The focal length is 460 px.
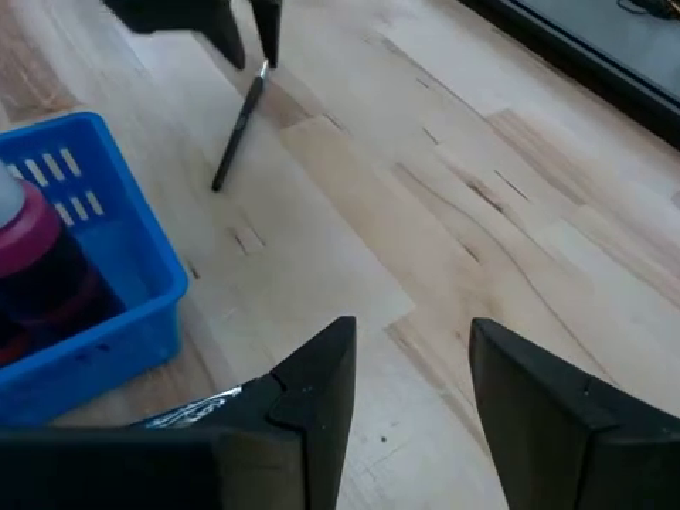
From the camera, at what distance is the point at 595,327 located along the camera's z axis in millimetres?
217

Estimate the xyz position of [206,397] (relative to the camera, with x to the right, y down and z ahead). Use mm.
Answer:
(-55, 59, 195)

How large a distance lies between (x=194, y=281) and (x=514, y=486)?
0.184m

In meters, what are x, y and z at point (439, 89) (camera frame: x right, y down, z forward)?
(0.072, -0.119, 0.328)

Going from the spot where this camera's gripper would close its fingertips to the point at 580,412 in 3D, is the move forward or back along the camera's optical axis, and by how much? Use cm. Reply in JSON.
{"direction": "back", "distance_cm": 4.8}

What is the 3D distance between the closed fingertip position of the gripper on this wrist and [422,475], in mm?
99

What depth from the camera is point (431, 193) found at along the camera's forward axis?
268 mm

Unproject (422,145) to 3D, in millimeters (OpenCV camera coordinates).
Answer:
(53, -70, 293)

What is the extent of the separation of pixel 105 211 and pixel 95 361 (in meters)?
0.099

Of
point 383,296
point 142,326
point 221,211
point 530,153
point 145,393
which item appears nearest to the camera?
point 142,326

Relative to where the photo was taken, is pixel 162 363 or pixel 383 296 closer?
pixel 162 363

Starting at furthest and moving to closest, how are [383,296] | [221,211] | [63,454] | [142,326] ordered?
[221,211] → [383,296] → [142,326] → [63,454]

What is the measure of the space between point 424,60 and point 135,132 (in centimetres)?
21.3

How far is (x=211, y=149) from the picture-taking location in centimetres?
28.5

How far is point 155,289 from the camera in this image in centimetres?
21.3

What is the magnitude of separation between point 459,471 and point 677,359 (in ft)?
0.405

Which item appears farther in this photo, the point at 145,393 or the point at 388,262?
the point at 388,262

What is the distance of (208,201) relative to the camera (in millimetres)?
260

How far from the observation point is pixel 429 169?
11.02 inches

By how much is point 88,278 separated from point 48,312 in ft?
0.057

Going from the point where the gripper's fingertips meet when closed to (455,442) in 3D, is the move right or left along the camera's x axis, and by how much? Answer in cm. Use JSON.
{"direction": "right", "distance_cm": 2.9}

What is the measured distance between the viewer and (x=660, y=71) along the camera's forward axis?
190.9 centimetres

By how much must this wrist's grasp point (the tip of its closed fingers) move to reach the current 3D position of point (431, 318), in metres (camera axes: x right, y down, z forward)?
(0.026, 0.011, 0.112)

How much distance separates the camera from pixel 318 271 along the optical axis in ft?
0.770

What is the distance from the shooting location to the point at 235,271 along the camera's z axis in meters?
0.234

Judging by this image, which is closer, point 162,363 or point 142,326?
point 142,326

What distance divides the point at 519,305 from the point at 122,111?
26.8cm
